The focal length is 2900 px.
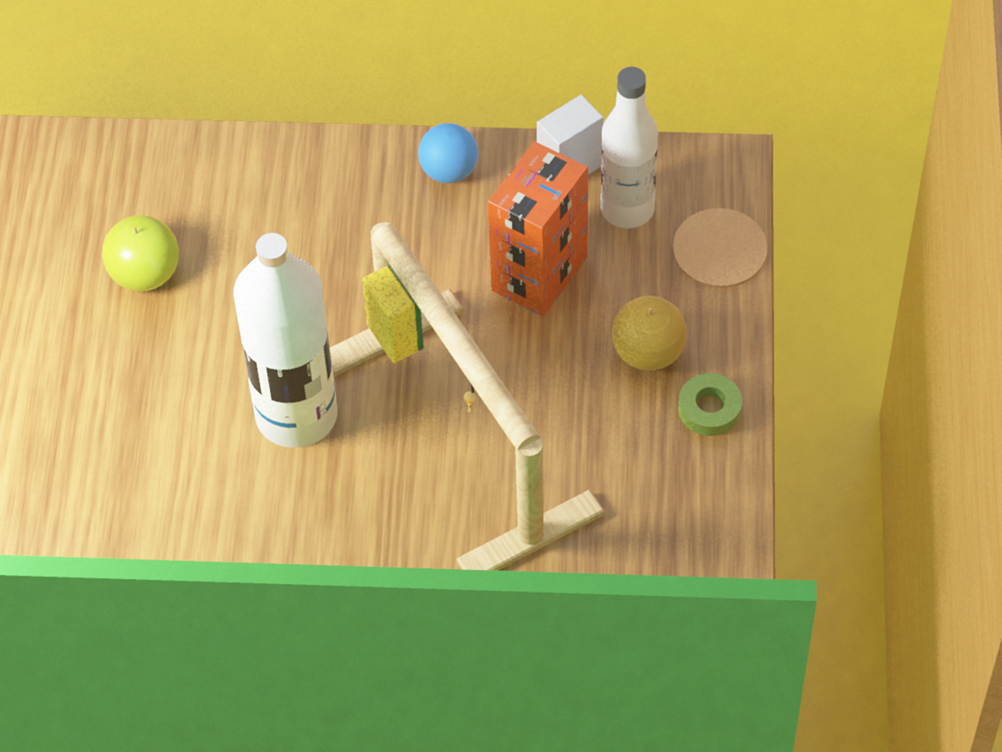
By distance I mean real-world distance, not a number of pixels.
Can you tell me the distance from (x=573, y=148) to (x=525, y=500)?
1.540ft

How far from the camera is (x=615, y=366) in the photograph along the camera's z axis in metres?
3.113

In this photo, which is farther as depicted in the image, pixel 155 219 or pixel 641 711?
pixel 155 219

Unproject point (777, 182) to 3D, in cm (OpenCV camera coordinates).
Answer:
(38.2, -26.7, 399.7)

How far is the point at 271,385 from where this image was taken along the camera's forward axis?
9.730 ft

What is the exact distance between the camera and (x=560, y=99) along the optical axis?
13.387 ft

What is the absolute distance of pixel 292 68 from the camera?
411.9 centimetres

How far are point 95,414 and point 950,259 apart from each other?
92.0 cm

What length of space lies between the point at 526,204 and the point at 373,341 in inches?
9.39

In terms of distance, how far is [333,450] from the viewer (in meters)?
3.063

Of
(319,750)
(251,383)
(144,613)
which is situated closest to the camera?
(144,613)

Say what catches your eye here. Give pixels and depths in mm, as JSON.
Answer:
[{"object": "ball", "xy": [447, 153], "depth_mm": 3194}]

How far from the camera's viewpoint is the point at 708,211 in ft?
10.544

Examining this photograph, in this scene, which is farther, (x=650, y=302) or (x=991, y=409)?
(x=650, y=302)

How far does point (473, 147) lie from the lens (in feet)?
10.535

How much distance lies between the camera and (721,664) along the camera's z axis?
261.4cm

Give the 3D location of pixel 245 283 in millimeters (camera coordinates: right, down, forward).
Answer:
(-254, -91, 2869)

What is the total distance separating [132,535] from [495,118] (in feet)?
4.052
